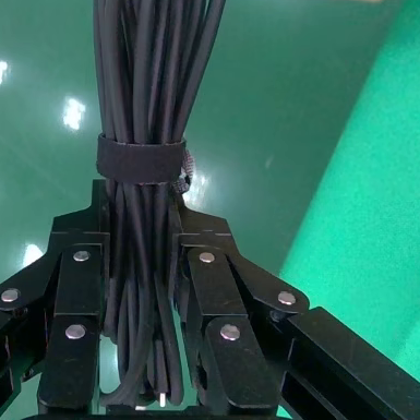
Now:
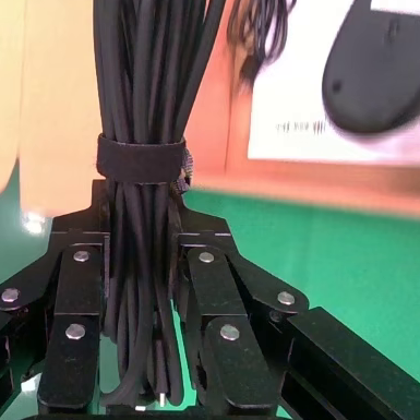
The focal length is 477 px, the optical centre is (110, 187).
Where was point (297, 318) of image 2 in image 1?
on the gripper
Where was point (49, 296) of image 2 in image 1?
on the gripper
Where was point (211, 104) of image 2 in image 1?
out of view
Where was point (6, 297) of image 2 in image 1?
on the gripper
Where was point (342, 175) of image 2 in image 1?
out of view
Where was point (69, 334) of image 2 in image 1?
on the gripper
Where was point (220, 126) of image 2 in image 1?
out of view
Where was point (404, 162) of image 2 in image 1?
out of view
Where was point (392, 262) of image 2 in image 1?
out of view
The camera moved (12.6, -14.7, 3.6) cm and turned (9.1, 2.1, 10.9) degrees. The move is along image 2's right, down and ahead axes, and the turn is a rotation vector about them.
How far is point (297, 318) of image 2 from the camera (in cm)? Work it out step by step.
Match in image 1: it moves with the camera, so can't triangulate
Depth ≈ 10.3 cm
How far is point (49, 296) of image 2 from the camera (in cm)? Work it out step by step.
Match in image 1: it moves with the camera, so can't triangulate
Depth ≈ 11.5 cm
